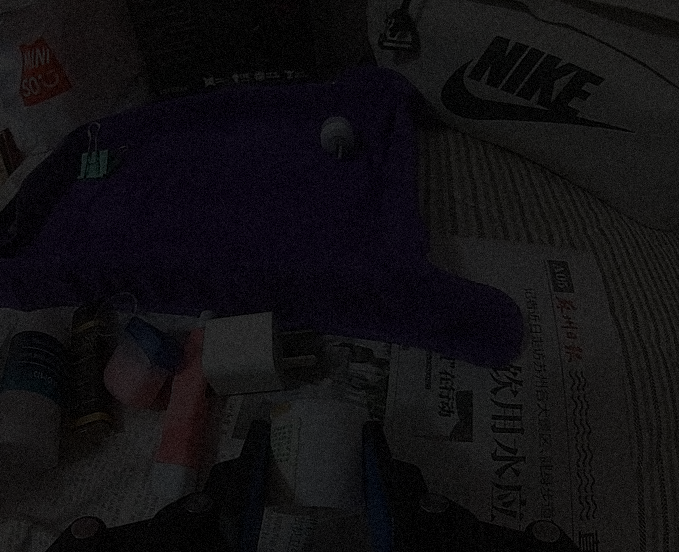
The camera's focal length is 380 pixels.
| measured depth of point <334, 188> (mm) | 232 |
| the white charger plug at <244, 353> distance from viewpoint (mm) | 135 |
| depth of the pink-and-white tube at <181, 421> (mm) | 130 |
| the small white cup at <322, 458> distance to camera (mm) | 89 |
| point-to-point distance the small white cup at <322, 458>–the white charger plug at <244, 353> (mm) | 58 |
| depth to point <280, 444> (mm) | 94 |
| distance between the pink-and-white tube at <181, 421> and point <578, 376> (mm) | 173 |
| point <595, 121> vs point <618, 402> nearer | point <618, 402> |
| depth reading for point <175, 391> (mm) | 138 |
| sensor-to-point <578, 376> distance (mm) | 141 |
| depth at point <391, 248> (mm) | 147 |
